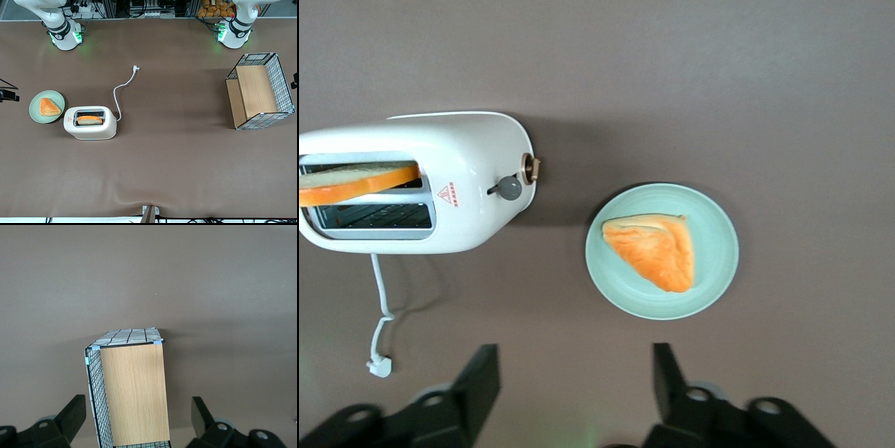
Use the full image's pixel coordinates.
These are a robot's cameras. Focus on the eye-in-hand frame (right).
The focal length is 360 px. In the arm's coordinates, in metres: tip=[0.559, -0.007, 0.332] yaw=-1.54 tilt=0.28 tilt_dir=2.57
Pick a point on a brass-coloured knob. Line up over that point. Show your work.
Brass-coloured knob: at (530, 168)
Spot straight below the gripper: (635, 174)
Gap right in the image ≈ -0.126 m
Gap up in the image ≈ 0.017 m
Image right, in the arm's axes = (cos(yaw), sin(yaw)) = (cos(-1.54), sin(-1.54)) = (0.031, -1.000)
Image up, in the arm's axes = (-sin(yaw), cos(yaw)) = (1.000, 0.031)
Move = gap right × image right + gap up × image up = -0.126 × (0.031, -1.000) + 0.017 × (1.000, 0.031) = (0.013, 0.127) m
Goal = tip + move = (0.559, -0.007) + (0.013, 0.127) = (0.572, 0.120) m
Length of the move = √(0.013² + 0.127²) = 0.128 m
Lined up before the move (within 0.02 m)? 0.128 ≥ 0.02, so no
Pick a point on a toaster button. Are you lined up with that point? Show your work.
Toaster button: at (510, 186)
Spot straight below the gripper: (635, 174)
Gap right in the image ≈ -0.113 m
Gap up in the image ≈ 0.017 m, ignoring height (the point only appears below the landing spot because of the viewpoint)
Image right, in the arm's axes = (cos(yaw), sin(yaw)) = (cos(-1.54), sin(-1.54)) = (0.031, -1.000)
Image up, in the arm's axes = (-sin(yaw), cos(yaw)) = (1.000, 0.031)
Move = gap right × image right + gap up × image up = -0.113 × (0.031, -1.000) + 0.017 × (1.000, 0.031) = (0.013, 0.114) m
Goal = tip + move = (0.559, -0.007) + (0.013, 0.114) = (0.572, 0.107) m
Length of the move = √(0.013² + 0.114²) = 0.115 m
Lined up (within 0.02 m)? 0.115 ≥ 0.02, so no
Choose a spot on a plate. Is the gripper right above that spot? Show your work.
Plate: at (714, 234)
Spot straight below the gripper: (635, 174)
Gap right in the image ≈ 0.105 m
Gap up in the image ≈ -0.076 m
Image right, in the arm's axes = (cos(yaw), sin(yaw)) = (cos(-1.54), sin(-1.54)) = (0.031, -1.000)
Image up, in the arm's axes = (-sin(yaw), cos(yaw)) = (1.000, 0.031)
Move = gap right × image right + gap up × image up = 0.105 × (0.031, -1.000) + (-0.076) × (1.000, 0.031) = (-0.073, -0.107) m
Goal = tip + move = (0.559, -0.007) + (-0.073, -0.107) = (0.486, -0.114) m
Length of the move = √((-0.073)² + (-0.107)²) = 0.130 m
Lined up (within 0.02 m)? 0.130 ≥ 0.02, so no
